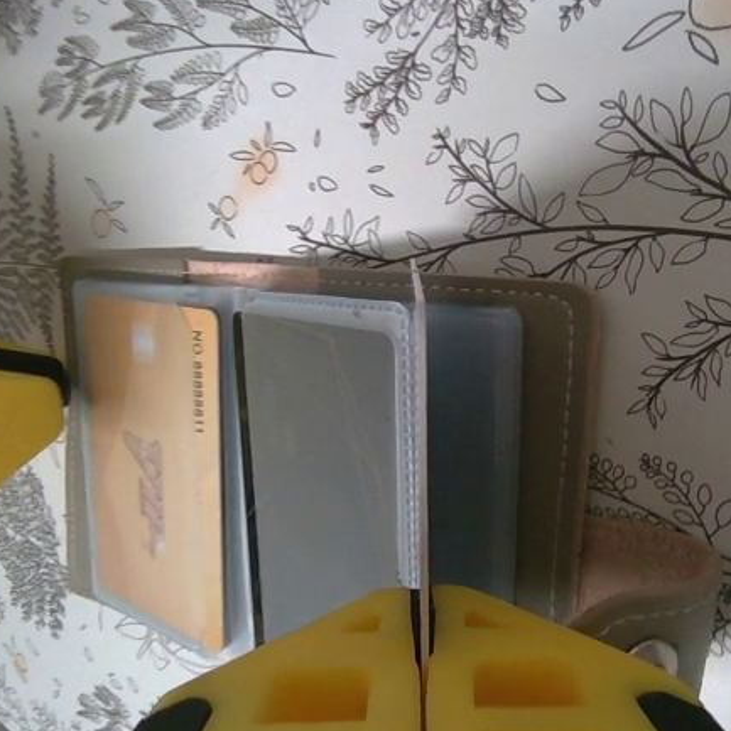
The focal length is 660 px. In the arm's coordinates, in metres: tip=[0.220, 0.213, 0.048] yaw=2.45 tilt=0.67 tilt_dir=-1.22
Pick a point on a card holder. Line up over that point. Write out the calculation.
Card holder: pixel (544, 421)
Going straight down, the gripper lands at: (518, 547)
Offset right in the image ≈ 0.004 m
Offset up in the image ≈ 0.023 m
Image right, in the arm's axes = (cos(yaw), sin(yaw)) = (cos(2.45), sin(2.45)) = (-0.770, 0.638)
Image up, in the arm's axes = (-sin(yaw), cos(yaw)) = (-0.638, -0.770)
Move = offset right · image right + offset up · image up = 0.004 · (-0.770, 0.638) + 0.023 · (-0.638, -0.770) = (-0.018, -0.015) m
Target = tip + move = (0.220, 0.213) + (-0.018, -0.015) = (0.202, 0.198) m
Length of the move = √((-0.018)² + (-0.015)²) = 0.023 m
Lined up already (within 0.02 m)? 0.023 ≥ 0.02, so no
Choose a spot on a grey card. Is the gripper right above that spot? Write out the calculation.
Grey card: pixel (324, 454)
Going straight down, the gripper lands at: (518, 547)
Offset right in the image ≈ -0.036 m
Offset up in the image ≈ 0.014 m
Image right, in the arm's axes = (cos(yaw), sin(yaw)) = (cos(2.45), sin(2.45)) = (-0.770, 0.638)
Image up, in the arm's axes = (-sin(yaw), cos(yaw)) = (-0.638, -0.770)
Move = offset right · image right + offset up · image up = -0.036 · (-0.770, 0.638) + 0.014 · (-0.638, -0.770) = (0.019, -0.034) m
Target = tip + move = (0.220, 0.213) + (0.019, -0.034) = (0.239, 0.179) m
Length of the move = √(0.019² + (-0.034)²) = 0.039 m
Lined up (within 0.02 m)? 0.039 ≥ 0.02, so no
